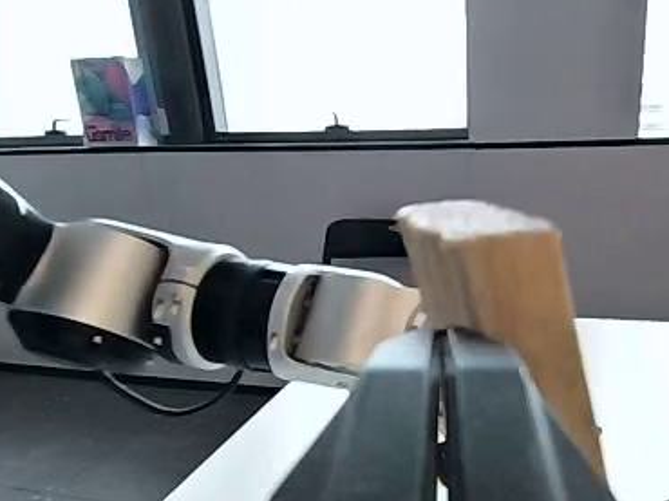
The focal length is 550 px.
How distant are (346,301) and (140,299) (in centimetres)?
10.7

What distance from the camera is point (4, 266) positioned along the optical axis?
31.0 cm

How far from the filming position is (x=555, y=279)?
108mm

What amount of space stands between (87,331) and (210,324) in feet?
0.187

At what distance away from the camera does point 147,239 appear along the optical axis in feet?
1.036

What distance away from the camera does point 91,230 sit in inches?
12.29

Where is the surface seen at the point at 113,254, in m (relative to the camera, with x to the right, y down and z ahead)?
(-0.111, 0.004, 0.305)

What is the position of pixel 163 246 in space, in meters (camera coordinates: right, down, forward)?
(-0.090, 0.000, 0.317)

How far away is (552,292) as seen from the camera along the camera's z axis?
10.8cm

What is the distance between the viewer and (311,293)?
0.288 metres

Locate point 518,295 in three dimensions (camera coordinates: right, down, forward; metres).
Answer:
(0.037, 0.009, 0.107)

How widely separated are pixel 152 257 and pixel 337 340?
109 millimetres

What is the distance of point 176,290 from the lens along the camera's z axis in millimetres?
304

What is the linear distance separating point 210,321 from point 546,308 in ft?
0.726

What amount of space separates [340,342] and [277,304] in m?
0.038

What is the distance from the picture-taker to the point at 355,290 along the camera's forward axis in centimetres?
27.7

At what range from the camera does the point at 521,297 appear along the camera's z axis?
0.107m
